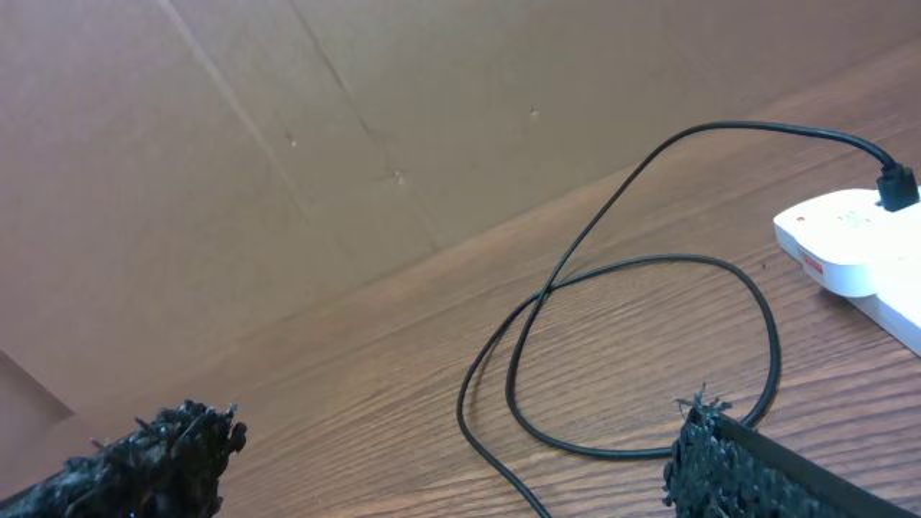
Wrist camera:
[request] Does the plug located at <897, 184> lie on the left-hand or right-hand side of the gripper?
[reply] right
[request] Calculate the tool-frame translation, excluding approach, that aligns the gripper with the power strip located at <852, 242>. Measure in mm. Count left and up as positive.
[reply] (-214, -26)
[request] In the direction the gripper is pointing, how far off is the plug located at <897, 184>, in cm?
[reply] 16.1
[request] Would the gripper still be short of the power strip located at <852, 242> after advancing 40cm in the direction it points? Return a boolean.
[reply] false
